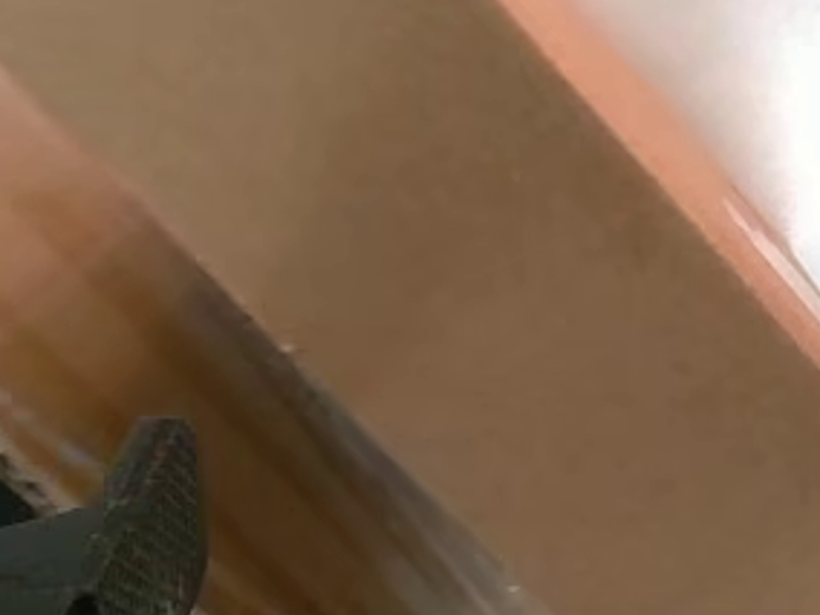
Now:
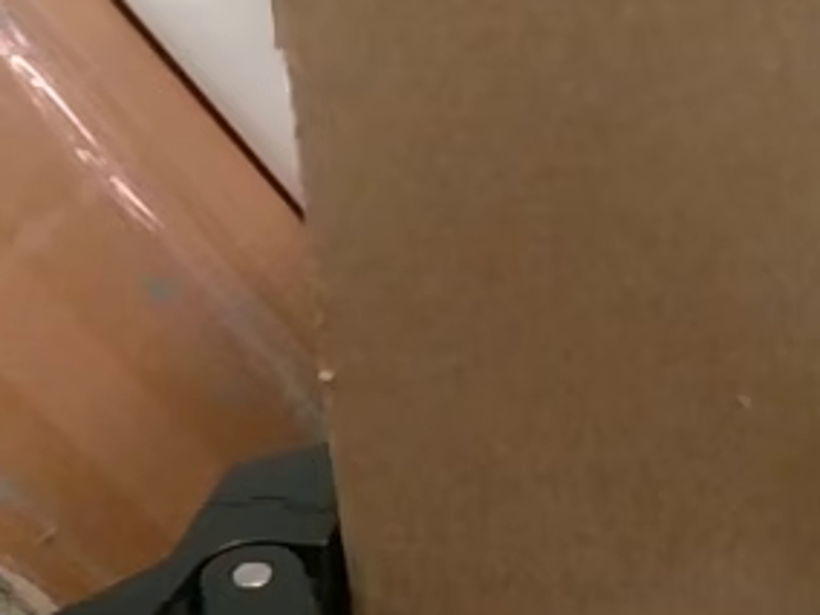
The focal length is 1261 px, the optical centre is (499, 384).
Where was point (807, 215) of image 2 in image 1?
[653, 227]
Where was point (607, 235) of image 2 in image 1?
[515, 245]
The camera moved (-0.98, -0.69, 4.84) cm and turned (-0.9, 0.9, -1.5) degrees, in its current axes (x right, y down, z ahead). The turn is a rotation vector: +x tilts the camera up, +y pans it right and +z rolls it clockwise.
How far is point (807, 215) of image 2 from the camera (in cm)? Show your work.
Same point in image 1: (653, 227)
Lens distortion: small
Corrected for the turn = (653, 227) rotated by (0.9, -0.9, 1.5) degrees = (638, 211)
Parallax in x = 638 − 807 = -169 px
Pixels from centre = 638 − 499 = 139 px
Depth = (focal length × move right − pixels from centre × move ahead) / parallax = (1261 × (-0.98) − 139 × 4.84) / (-169) = (-1235.78 − 672.76) / (-169) = -1908.54 / (-169) = 11.3 cm
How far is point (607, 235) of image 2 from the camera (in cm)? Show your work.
Same point in image 1: (515, 245)
Lens distortion: small
Corrected for the turn = (515, 245) rotated by (0.9, -0.9, 1.5) degrees = (499, 225)
Parallax in x = 499 − 607 = -108 px
Pixels from centre = 499 − 499 = 0 px
Depth = (focal length × move right − pixels from centre × move ahead) / parallax = (1261 × (-0.98) − 0 × 4.84) / (-108) = (-1235.78 − 0) / (-108) = -1235.78 / (-108) = 11.4 cm
